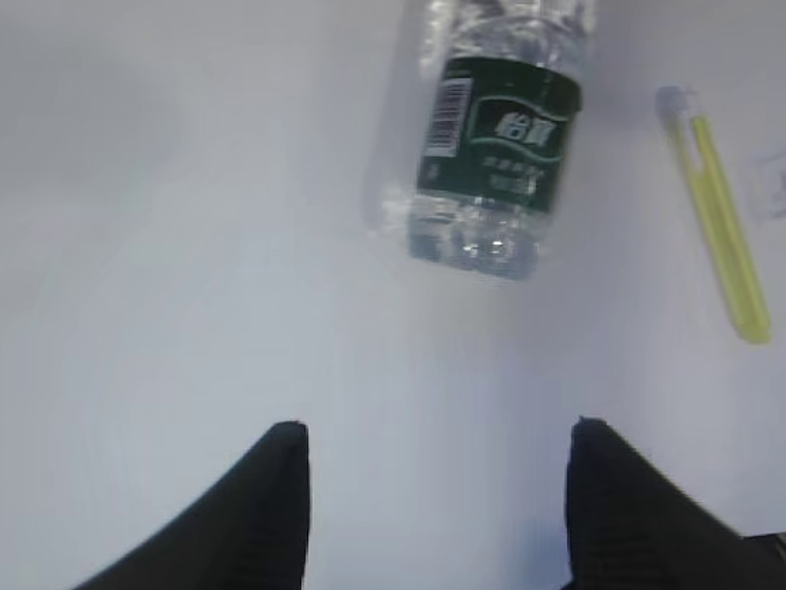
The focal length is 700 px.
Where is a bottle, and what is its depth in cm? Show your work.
Position in the image: (505, 108)
Opposite edges: (437, 97), (568, 129)
Size in the image = √((568 - 437)² + (129 - 97)²) = 135 px
Real size ≈ 5.5 cm
Distance = focal length · real size / size in the image = 700 · 5.5 / 135 = 28.5 cm
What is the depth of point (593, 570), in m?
0.105
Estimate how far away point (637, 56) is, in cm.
33.2
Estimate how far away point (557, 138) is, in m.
0.282
